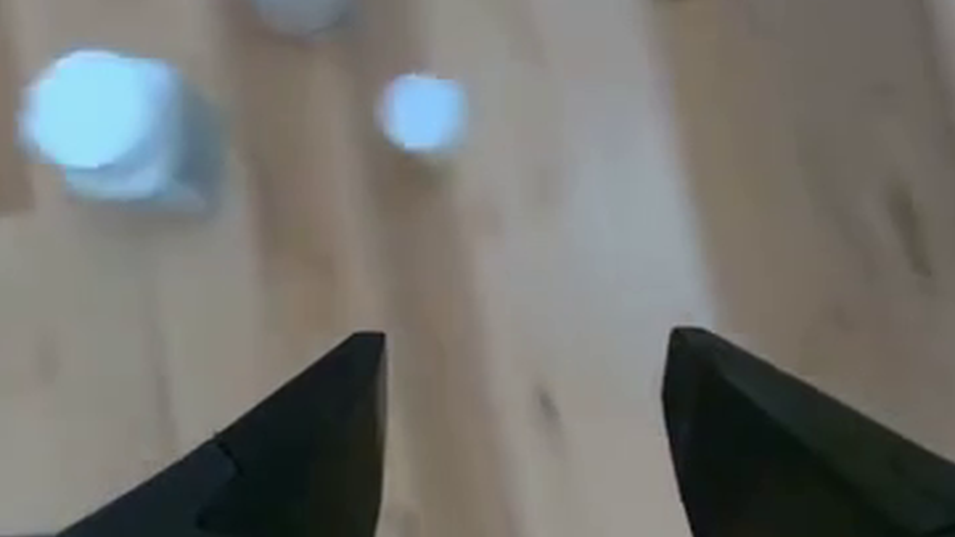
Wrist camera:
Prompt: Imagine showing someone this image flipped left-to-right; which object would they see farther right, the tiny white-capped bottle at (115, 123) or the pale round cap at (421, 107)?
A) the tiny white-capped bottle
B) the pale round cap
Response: A) the tiny white-capped bottle

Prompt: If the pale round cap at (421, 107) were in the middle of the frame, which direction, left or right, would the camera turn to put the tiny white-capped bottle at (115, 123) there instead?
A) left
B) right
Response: A) left

